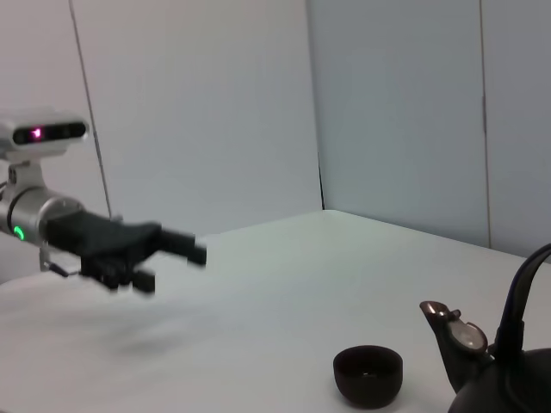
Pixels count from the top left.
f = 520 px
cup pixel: column 368, row 374
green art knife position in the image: no green art knife visible
